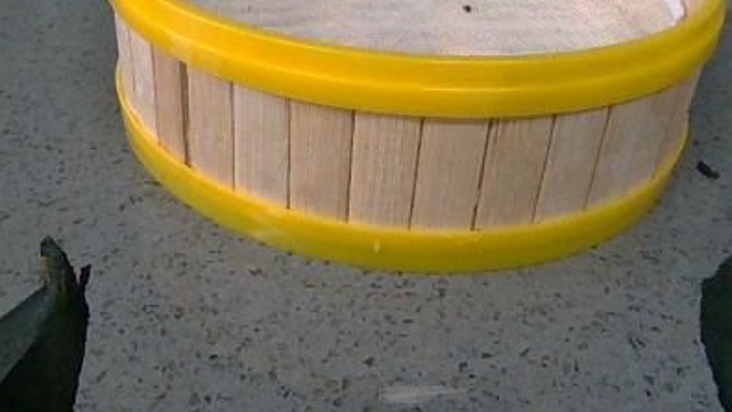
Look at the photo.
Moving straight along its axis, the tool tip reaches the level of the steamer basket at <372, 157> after 8.9 cm.
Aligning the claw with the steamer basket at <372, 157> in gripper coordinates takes 0.5 cm right and 3.0 cm down.
